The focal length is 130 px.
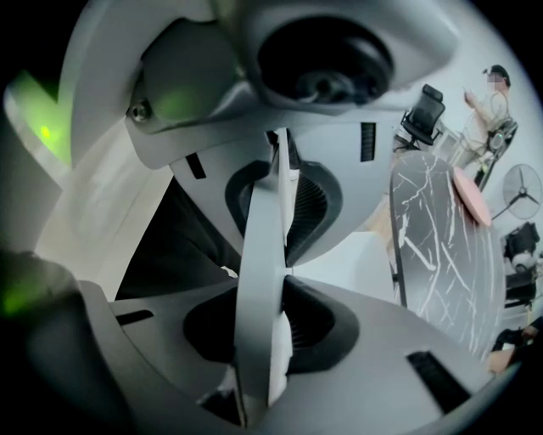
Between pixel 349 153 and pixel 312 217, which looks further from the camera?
pixel 312 217

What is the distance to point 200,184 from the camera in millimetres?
70

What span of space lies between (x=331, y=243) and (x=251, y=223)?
0.07m

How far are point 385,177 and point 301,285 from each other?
3.07 inches

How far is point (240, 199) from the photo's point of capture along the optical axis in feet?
0.26

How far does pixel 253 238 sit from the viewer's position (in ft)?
0.20

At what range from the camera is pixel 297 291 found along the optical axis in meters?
0.07

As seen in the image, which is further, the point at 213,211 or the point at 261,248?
the point at 213,211

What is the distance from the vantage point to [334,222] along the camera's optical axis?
0.256ft

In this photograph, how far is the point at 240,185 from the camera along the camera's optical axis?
0.231 feet

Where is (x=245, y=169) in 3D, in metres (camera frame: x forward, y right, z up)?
(0.063, -0.014, 0.023)

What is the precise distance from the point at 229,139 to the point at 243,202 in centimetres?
3.5

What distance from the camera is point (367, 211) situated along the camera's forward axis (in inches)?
2.81

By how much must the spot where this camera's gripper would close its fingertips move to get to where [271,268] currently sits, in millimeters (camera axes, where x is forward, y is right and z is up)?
(-50, 6, 28)

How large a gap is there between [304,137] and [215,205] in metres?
0.07

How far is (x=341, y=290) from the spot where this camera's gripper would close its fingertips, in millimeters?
69

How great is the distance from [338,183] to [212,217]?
0.08 m

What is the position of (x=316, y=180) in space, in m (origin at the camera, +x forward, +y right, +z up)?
(0.065, 0.023, 0.018)

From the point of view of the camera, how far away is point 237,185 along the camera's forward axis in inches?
2.77

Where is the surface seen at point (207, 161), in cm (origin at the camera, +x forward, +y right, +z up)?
(6.1, -3.5, 2.8)

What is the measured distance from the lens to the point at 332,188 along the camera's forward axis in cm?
6.5

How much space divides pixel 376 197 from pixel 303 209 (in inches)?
1.97

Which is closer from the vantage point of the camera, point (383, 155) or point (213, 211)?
point (383, 155)

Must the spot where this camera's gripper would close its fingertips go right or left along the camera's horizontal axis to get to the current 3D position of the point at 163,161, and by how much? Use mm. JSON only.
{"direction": "left", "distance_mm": 58}
